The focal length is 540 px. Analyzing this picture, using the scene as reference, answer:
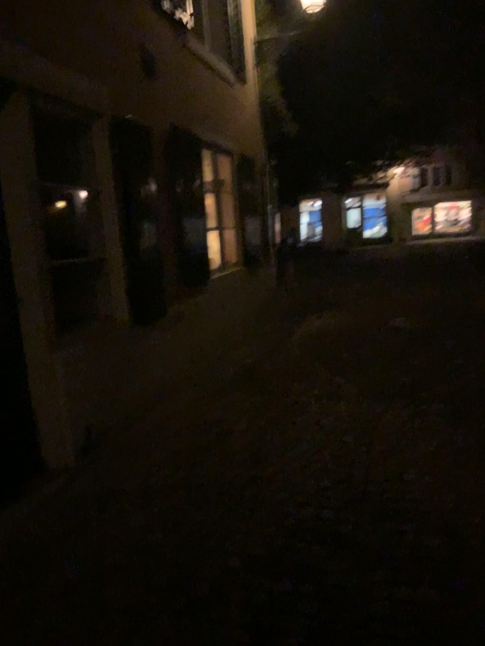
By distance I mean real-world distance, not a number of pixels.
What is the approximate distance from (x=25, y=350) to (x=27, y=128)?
127cm

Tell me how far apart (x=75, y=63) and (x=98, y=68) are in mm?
259

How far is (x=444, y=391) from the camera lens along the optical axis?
4160 mm

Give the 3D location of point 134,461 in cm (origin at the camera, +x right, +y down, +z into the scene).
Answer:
(-68, 93, 344)

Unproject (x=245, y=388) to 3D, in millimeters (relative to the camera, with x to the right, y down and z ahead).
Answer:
(31, 613, 4570)

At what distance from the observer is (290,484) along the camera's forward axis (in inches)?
122

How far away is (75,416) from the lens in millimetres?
3395

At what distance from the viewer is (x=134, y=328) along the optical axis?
4113 mm

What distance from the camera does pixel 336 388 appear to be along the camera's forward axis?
443 centimetres

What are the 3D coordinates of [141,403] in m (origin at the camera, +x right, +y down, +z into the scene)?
(-0.77, 0.68, 4.18)

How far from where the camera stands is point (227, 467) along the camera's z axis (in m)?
3.34

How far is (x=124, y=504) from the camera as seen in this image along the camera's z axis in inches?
116

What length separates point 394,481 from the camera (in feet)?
9.92

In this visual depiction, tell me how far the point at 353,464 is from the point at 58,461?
5.86ft

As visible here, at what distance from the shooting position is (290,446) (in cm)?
358
